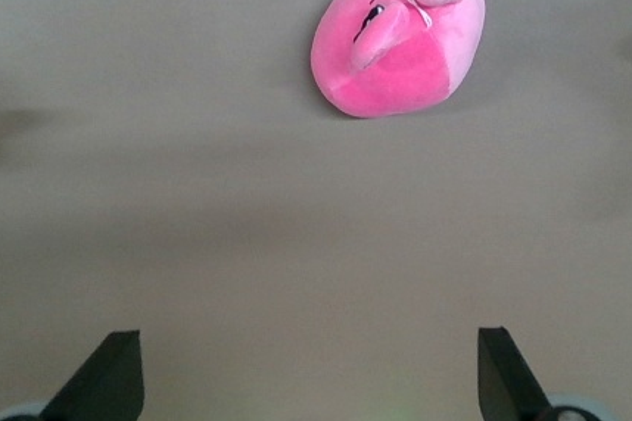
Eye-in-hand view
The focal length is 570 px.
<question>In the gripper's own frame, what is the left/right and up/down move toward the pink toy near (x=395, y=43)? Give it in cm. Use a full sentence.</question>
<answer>The in-plane displacement from the gripper axis to the pink toy near (x=395, y=43) amounts to 5.6 cm to the right and 9.6 cm up.</answer>
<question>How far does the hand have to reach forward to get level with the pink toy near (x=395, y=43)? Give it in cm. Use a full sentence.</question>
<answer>The remaining forward travel before the fingers are even with the pink toy near (x=395, y=43) is 35.6 cm.</answer>
